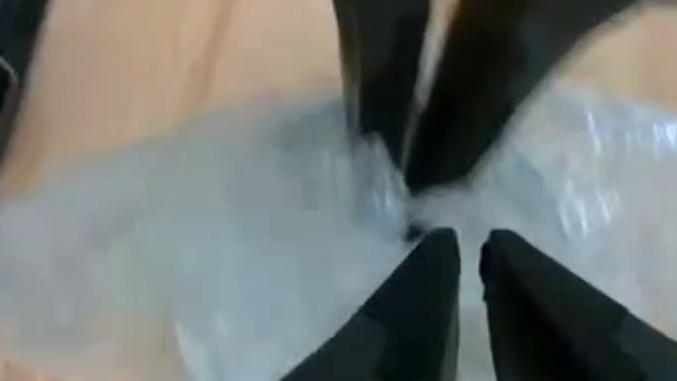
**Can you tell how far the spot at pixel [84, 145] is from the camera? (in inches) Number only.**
9.7

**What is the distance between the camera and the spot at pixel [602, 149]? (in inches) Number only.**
9.6

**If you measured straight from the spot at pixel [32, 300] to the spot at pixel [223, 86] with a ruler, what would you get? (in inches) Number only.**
3.9

